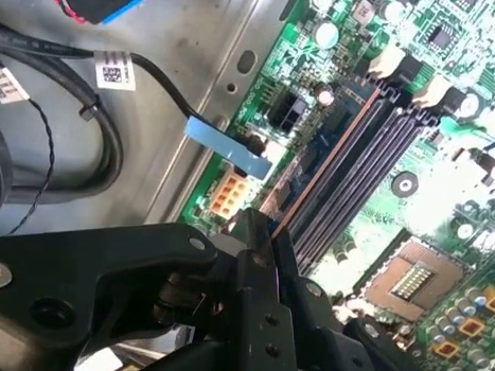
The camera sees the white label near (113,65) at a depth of 15 centimetres.
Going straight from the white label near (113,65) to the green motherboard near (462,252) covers 18 centimetres.
